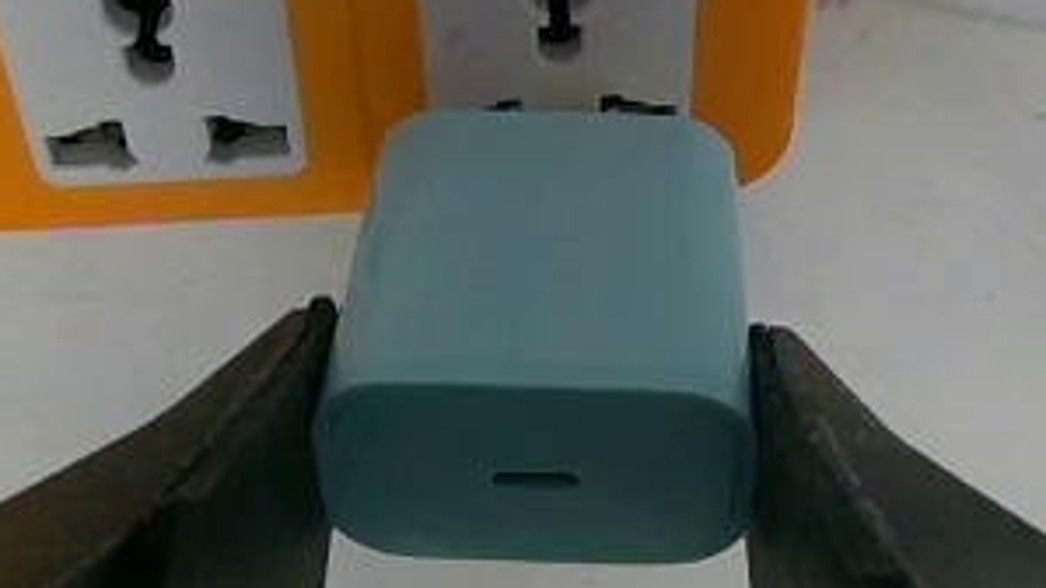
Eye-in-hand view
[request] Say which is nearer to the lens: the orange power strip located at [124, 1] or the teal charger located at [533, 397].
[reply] The teal charger.
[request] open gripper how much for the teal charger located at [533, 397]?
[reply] 1.5 inches.
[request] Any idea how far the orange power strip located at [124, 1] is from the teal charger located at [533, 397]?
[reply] 3.0 inches.
